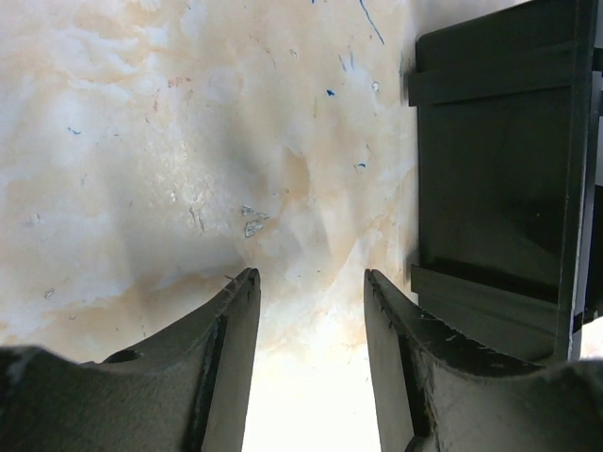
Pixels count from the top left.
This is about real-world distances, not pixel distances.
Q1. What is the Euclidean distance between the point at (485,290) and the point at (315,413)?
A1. approximately 0.094 m

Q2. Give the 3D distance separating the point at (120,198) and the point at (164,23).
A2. approximately 0.057 m

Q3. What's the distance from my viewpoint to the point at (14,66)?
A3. approximately 0.109 m

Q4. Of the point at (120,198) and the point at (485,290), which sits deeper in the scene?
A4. the point at (485,290)

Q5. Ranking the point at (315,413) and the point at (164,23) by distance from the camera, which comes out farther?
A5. the point at (315,413)

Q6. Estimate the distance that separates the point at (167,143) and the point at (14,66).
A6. approximately 0.044 m

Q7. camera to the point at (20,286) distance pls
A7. approximately 0.116 m

